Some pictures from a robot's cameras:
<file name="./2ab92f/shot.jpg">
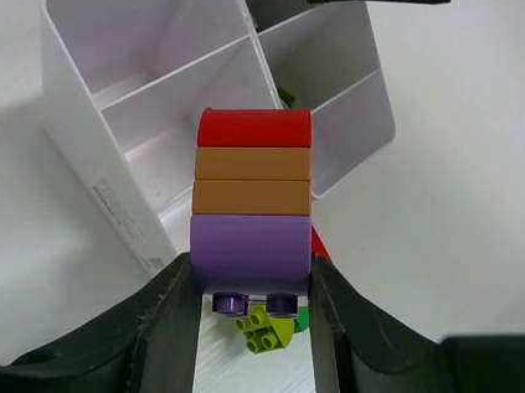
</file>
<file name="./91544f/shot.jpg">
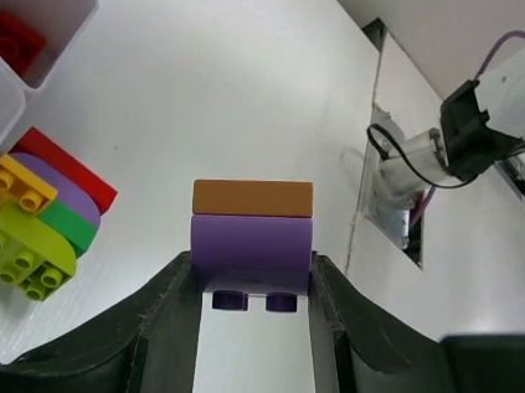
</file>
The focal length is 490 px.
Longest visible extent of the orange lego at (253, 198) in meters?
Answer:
0.032
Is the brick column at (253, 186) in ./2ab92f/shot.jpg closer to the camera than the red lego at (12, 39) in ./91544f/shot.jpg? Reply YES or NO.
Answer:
YES.
